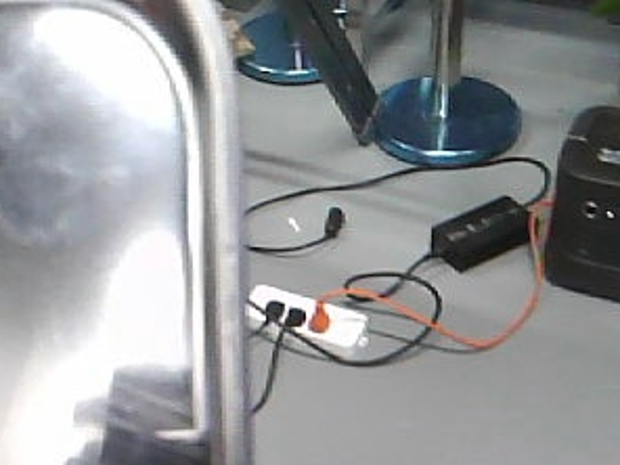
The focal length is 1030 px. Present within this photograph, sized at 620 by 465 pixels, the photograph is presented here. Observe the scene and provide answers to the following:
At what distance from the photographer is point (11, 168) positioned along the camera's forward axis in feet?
0.560

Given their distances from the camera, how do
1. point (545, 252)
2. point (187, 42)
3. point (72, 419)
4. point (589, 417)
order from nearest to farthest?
point (187, 42) < point (72, 419) < point (589, 417) < point (545, 252)

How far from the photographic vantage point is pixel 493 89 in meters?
2.156

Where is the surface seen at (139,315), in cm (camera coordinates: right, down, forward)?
(-2.8, 1.4, 17.0)

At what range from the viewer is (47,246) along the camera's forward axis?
17.3 centimetres

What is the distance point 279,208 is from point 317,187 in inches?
3.66

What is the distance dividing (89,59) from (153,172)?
0.021 metres

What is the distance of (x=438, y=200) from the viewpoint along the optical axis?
1.934 metres

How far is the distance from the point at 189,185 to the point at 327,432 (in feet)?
4.572

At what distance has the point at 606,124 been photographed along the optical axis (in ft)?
5.559

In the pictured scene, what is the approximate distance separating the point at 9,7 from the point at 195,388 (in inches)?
2.79

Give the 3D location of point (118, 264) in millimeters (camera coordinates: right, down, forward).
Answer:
(-32, 5, 171)

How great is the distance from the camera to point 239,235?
141 millimetres

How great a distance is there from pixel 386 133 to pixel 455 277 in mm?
407

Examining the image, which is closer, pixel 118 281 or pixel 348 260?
pixel 118 281

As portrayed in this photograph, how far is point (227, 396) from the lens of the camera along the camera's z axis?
11.5 cm

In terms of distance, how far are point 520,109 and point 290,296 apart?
708 millimetres

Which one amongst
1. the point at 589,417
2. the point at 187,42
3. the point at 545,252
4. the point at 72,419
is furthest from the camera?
the point at 545,252

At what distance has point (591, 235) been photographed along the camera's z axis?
65.00 inches

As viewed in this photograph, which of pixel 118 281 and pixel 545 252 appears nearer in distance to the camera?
pixel 118 281

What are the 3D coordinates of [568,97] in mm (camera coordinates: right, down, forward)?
(521, -274, 2179)

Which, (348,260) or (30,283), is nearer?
(30,283)

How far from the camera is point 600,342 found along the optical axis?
5.355 feet
